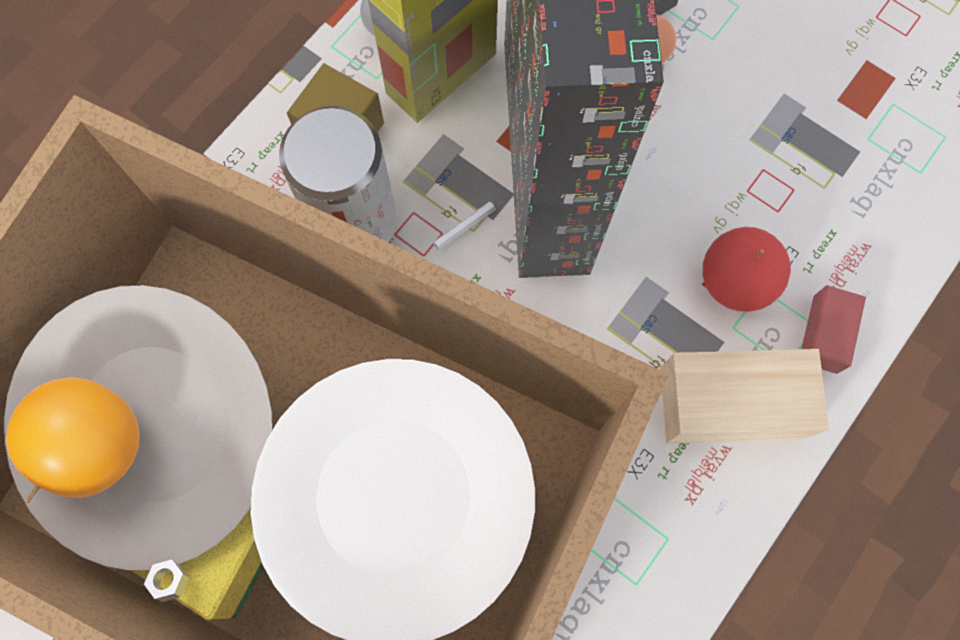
How far is the plate at (177, 416) away from the can at (340, 168), in inches?
Answer: ~7 inches
Guess how far the can at (340, 168) is from the lens. Report lengths in inches.
Answer: ~23 inches
Guess how far the box at (575, 121) is from the lens. Report lengths in inches.
Answer: ~18 inches
In three-dimensional space, how far apart are the box at (575, 121) and the surface at (173, 97), in inches?
Answer: ~48 inches
Estimate the camera's range to the plate at (177, 416). Report lengths in inches.
Answer: ~22 inches
